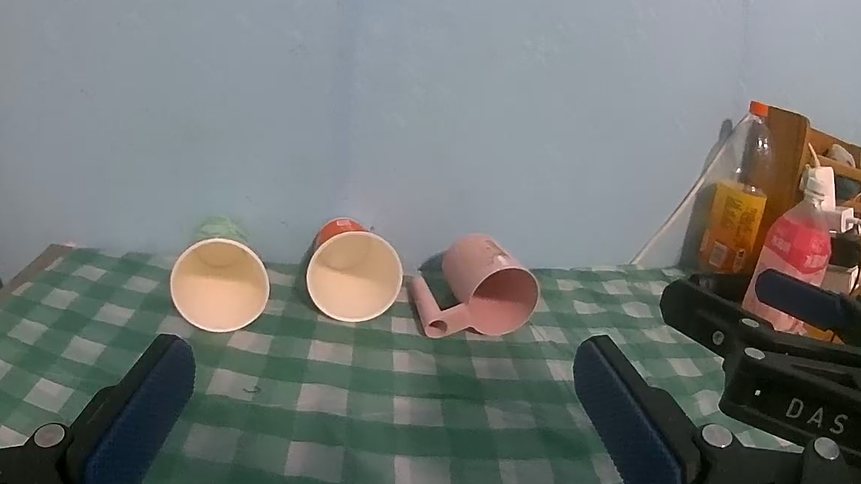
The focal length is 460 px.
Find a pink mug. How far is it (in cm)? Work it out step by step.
Position in the image: (506, 284)
Endpoints: (428, 336), (515, 260)
Span in the image = √((515 - 428)² + (336 - 260)²) = 116 px
Real span ≈ 10.7 cm
Depth = focal length · real span / span in the image = 460 · 10.7 / 116 = 42.4 cm
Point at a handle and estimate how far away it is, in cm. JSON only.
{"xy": [436, 321], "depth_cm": 42.3}
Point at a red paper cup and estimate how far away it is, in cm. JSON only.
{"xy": [353, 274], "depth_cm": 47.6}
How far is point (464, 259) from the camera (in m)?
0.444
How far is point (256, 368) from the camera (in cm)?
34.0
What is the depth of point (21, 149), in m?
0.439
